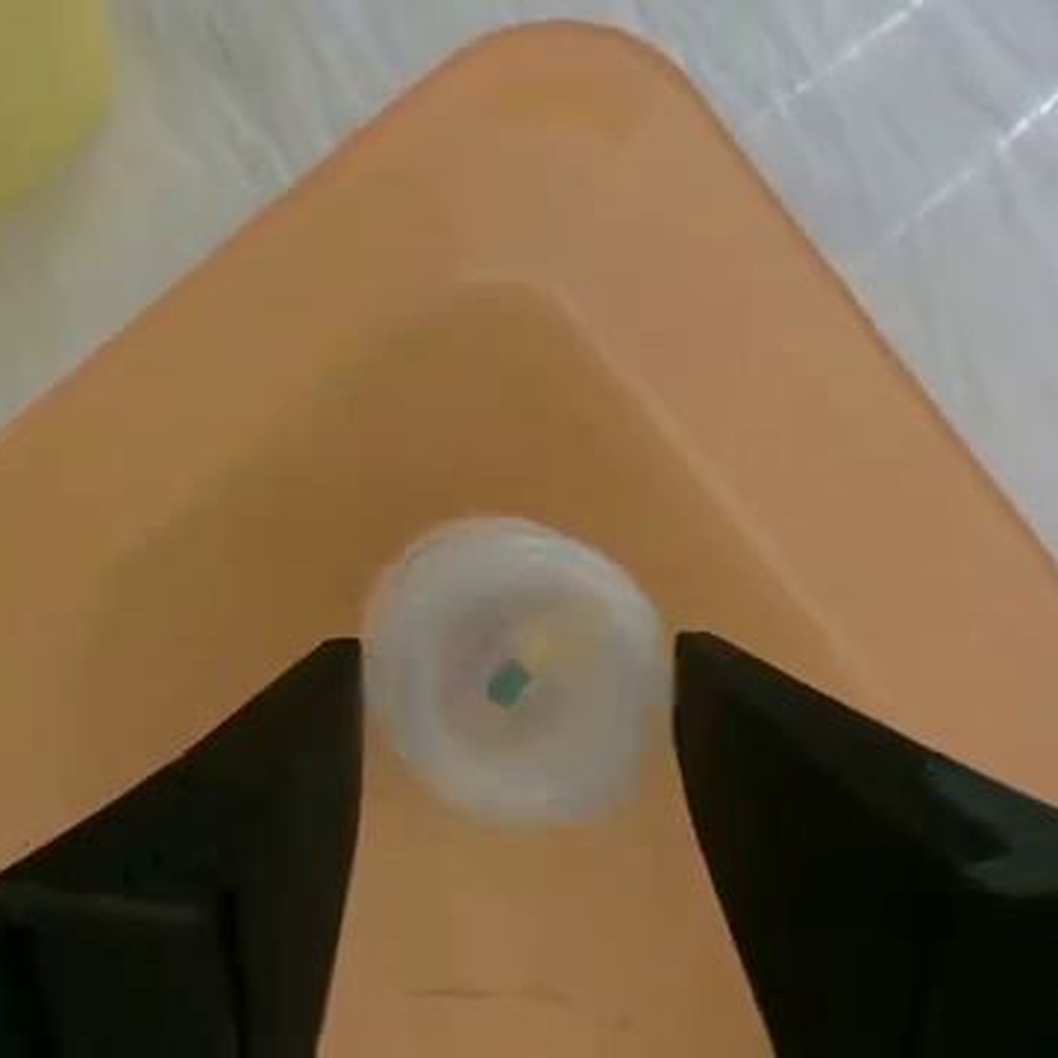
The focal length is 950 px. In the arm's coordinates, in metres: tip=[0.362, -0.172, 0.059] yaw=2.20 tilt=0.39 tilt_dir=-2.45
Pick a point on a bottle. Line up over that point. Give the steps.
Bottle: at (506, 697)
Spot straight below the gripper: (524, 657)
Error right in the image ≈ -0.003 m
Error up in the image ≈ -0.005 m
Image right, in the arm's axes = (cos(yaw), sin(yaw)) = (cos(2.20), sin(2.20)) = (-0.589, 0.808)
Image up, in the arm's axes = (-sin(yaw), cos(yaw)) = (-0.808, -0.589)
Move = error right × image right + error up × image up = -0.003 × (-0.589, 0.808) + (-0.005) × (-0.808, -0.589) = (0.006, 0.001) m
Goal = tip + move = (0.362, -0.172) + (0.006, 0.001) = (0.368, -0.171) m
Length of the move = √(0.006² + 0.001²) = 0.006 m
Lined up before moving (within 0.02 m)? 0.006 < 0.02, so yes
